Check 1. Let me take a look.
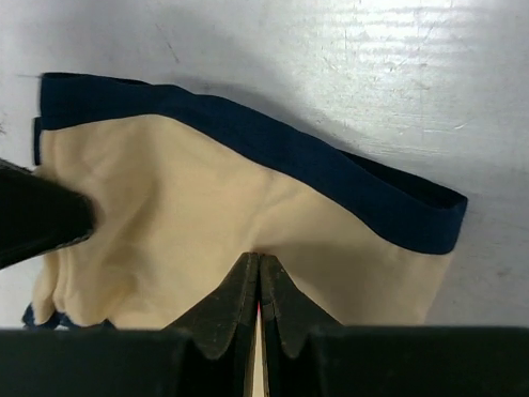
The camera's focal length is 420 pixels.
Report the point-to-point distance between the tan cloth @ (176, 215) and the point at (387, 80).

roughly 86 millimeters

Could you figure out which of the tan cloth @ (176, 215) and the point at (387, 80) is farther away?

It would be the tan cloth @ (176, 215).

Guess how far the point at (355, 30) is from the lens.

125 millimeters or so.

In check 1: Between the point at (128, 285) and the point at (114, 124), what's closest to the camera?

The point at (114, 124) is closest.

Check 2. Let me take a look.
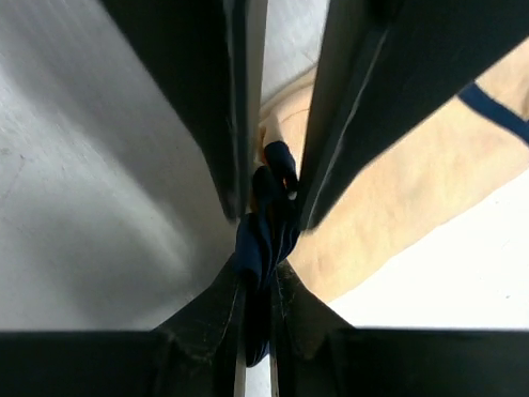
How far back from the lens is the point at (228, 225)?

Somewhere near 150 millimeters.

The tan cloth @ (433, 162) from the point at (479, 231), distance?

66 millimeters

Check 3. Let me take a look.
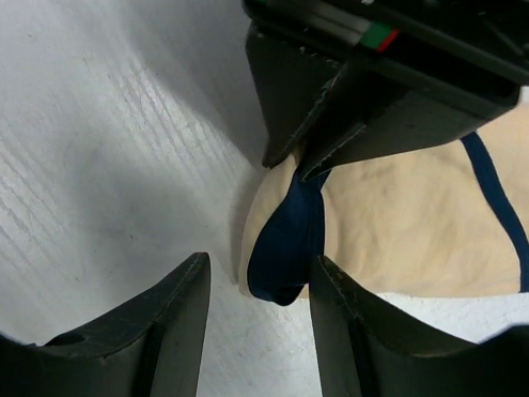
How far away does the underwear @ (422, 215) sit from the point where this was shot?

Depth: 181 millimeters.

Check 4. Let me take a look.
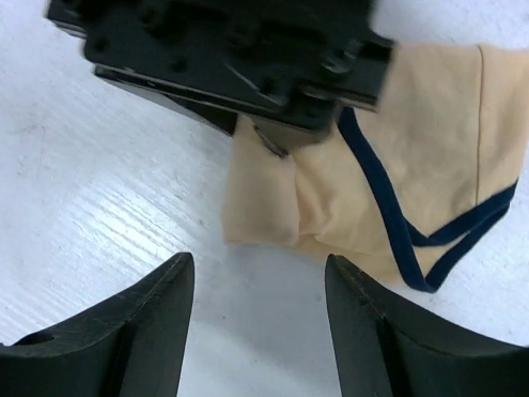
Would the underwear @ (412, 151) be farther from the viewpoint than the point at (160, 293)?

yes

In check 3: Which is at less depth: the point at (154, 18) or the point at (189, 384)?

It looks like the point at (189, 384) is nearer.

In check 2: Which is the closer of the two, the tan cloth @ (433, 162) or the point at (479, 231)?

The tan cloth @ (433, 162), it seems.

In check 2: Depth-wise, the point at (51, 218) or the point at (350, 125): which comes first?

the point at (350, 125)

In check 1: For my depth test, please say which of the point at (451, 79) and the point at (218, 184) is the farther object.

The point at (218, 184) is further.

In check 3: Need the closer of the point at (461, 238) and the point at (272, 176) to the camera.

I'd say the point at (272, 176).

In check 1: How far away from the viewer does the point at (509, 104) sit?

Depth: 112 millimeters.

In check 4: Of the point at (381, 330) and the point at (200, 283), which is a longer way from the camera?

The point at (200, 283) is the more distant one.

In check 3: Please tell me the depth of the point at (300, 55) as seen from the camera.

It's roughly 88 millimeters from the lens.

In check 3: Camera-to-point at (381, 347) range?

About 65 millimeters from the camera.

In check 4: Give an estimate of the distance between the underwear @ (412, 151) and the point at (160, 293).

About 137 millimeters.

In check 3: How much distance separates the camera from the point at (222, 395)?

About 179 millimeters.

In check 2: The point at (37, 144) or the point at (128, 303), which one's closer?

The point at (37, 144) is in front.

